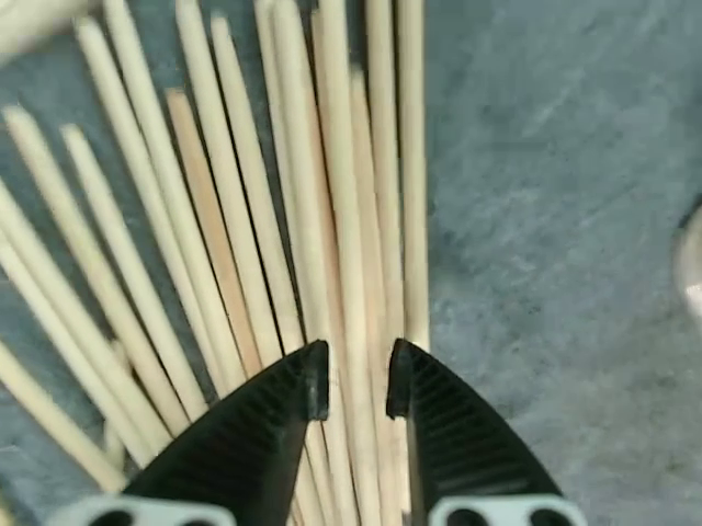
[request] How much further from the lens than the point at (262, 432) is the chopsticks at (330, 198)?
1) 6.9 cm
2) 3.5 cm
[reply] 2
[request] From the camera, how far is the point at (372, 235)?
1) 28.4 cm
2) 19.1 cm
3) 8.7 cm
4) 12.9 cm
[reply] 4
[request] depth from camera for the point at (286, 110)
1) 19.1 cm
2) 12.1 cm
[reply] 2
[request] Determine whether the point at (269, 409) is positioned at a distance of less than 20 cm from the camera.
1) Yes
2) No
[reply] 1
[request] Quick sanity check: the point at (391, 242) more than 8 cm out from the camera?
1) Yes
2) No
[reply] 1
